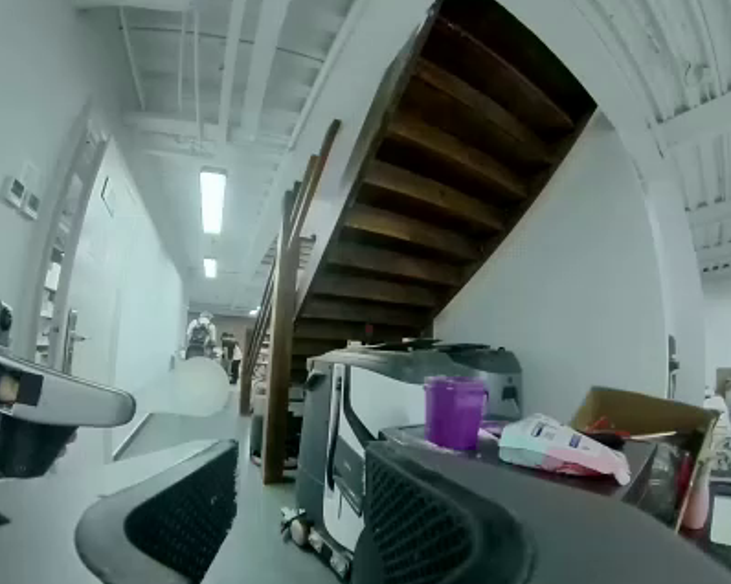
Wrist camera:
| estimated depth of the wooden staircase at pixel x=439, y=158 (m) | 1.496 |
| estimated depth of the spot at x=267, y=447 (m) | 1.806 |
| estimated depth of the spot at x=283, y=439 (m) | 1.869 |
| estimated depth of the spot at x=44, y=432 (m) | 0.083 |
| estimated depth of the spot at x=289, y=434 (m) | 2.025 |
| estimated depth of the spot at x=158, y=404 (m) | 0.159 |
